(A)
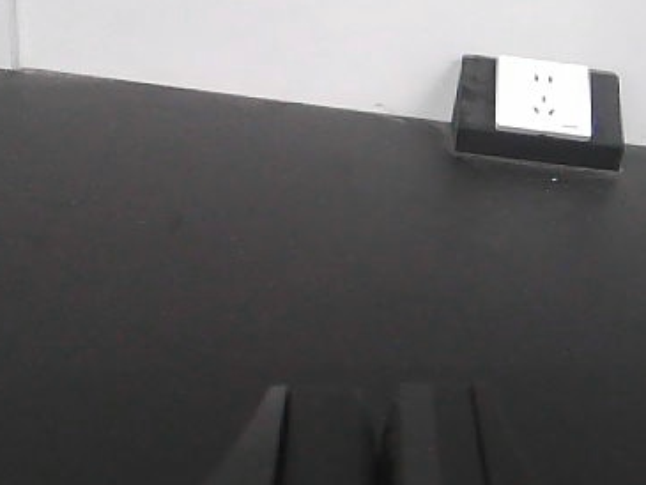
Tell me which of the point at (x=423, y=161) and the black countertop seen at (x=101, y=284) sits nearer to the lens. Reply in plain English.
Looks like the black countertop seen at (x=101, y=284).
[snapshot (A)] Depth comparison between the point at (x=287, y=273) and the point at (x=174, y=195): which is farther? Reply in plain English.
I think the point at (x=174, y=195).
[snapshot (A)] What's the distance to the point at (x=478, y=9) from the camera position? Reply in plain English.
I'd estimate 79.8 centimeters.
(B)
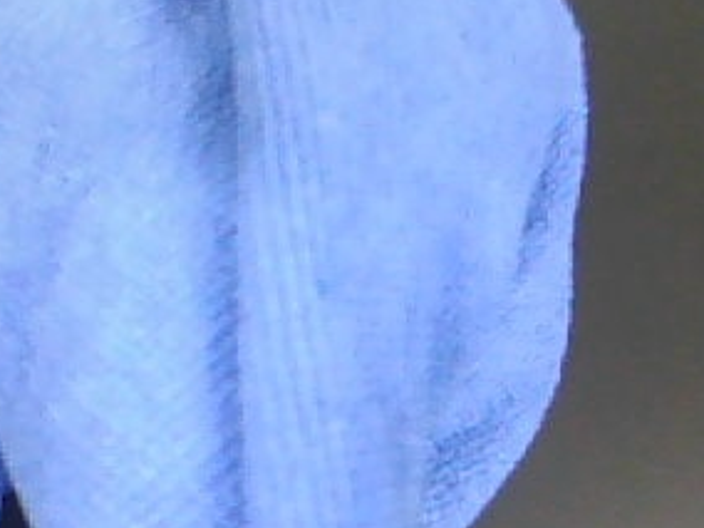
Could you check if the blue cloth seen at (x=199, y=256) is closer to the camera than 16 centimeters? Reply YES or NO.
YES
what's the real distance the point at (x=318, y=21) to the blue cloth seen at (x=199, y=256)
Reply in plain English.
Just about 2.2 centimeters.
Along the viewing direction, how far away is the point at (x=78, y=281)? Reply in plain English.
The depth is 9.5 centimeters.
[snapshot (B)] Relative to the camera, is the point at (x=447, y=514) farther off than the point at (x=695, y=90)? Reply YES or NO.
NO
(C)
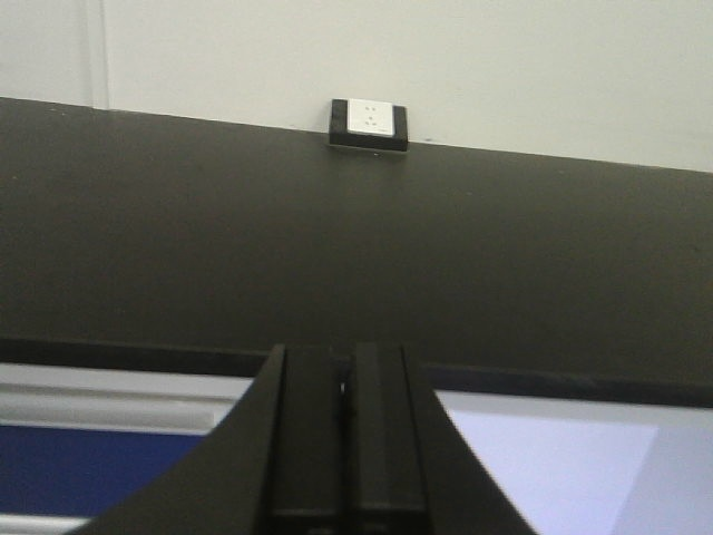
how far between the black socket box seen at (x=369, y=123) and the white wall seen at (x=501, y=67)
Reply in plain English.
Just about 27.6 centimeters.
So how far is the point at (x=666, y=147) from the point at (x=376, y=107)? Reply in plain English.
The distance is about 60.5 centimeters.
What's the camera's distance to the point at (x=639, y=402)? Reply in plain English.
Looks like 46.2 centimeters.
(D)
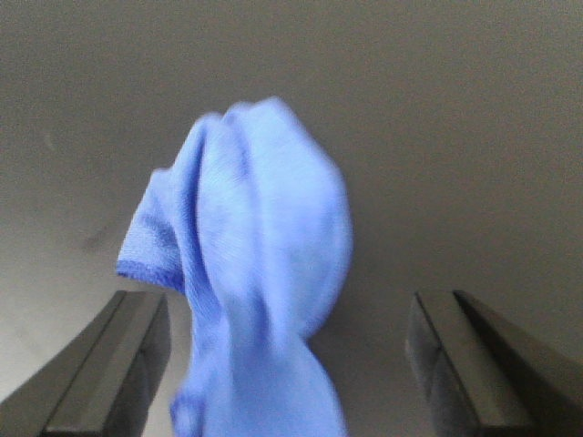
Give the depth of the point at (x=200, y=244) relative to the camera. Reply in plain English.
The depth is 20.4 centimeters.
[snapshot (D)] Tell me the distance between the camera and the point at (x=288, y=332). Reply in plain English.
Depth: 19.6 centimeters.
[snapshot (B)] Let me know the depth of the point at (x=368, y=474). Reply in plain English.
Depth: 8.9 centimeters.
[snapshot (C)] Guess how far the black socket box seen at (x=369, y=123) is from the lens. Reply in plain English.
103.0 centimeters, roughly.
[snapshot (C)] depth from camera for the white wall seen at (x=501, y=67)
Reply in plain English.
105.5 centimeters.
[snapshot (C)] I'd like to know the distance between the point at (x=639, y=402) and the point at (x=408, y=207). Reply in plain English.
The distance is about 37.8 centimeters.
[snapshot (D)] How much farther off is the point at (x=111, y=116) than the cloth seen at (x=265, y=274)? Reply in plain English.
6.9 centimeters more distance.
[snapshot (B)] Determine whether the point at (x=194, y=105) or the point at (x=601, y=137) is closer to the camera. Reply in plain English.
Closer: the point at (x=194, y=105)
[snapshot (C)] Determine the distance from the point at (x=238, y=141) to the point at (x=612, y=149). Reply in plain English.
About 75.3 centimeters.
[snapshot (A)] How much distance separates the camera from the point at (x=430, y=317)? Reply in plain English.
The depth is 50.2 centimeters.
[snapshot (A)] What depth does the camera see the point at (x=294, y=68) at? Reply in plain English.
Around 84.1 centimeters.
